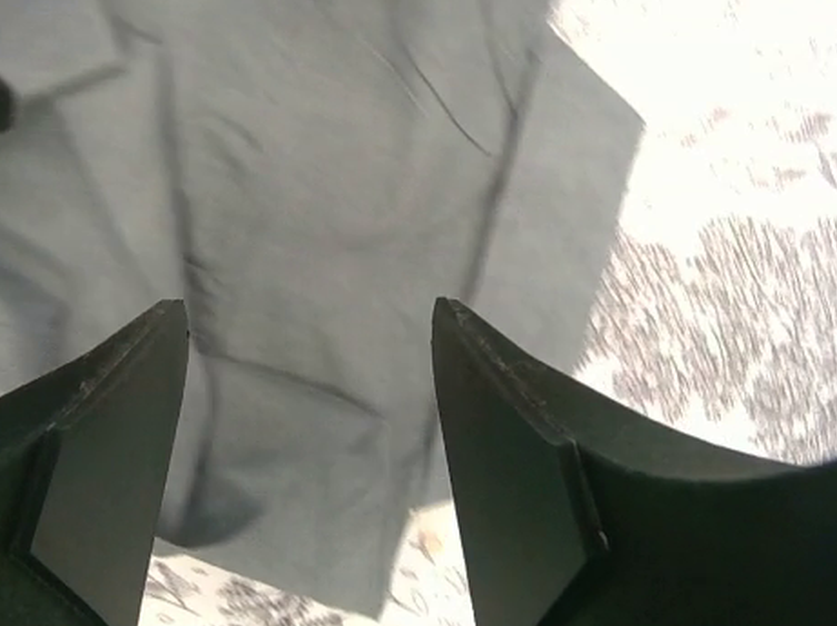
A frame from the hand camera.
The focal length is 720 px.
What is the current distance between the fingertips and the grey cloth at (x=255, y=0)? 15.1 centimetres
